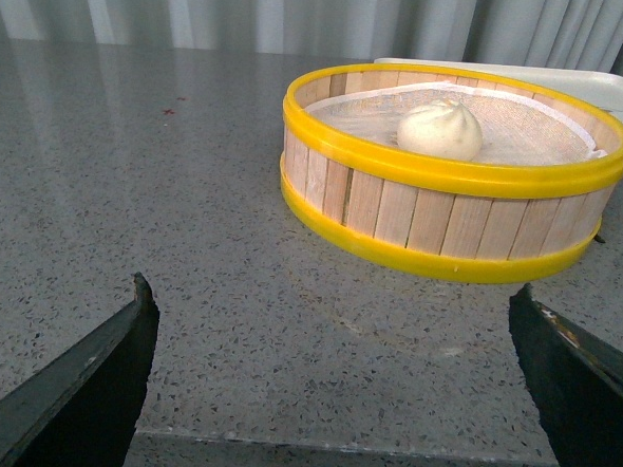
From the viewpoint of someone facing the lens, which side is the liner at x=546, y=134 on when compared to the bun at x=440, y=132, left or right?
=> left
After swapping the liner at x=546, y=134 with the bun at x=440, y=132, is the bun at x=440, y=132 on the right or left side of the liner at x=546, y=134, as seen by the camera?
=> right
